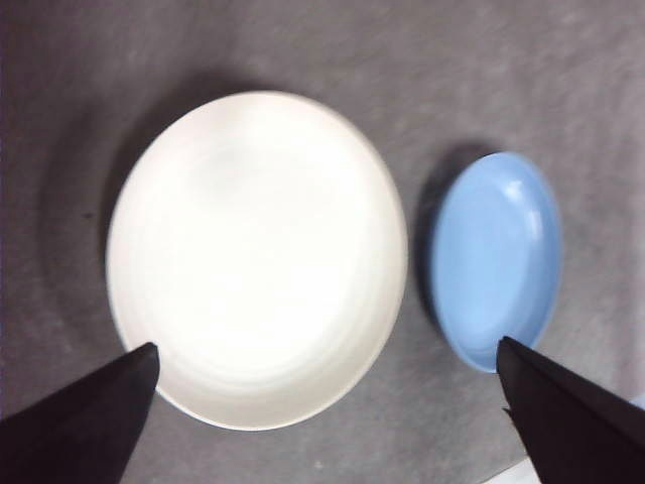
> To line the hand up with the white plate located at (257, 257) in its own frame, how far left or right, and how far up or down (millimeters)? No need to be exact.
48 mm to the left and 41 mm down.
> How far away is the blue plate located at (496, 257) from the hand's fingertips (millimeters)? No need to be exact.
357 mm.
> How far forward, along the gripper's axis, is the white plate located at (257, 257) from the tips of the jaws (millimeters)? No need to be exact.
168 mm.
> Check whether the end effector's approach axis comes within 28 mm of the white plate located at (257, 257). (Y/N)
N.
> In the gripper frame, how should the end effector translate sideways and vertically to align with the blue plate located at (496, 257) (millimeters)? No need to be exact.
159 mm to the right and 97 mm down.
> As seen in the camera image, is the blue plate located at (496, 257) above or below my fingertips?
Above.
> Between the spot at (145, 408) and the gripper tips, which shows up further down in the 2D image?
The spot at (145, 408).
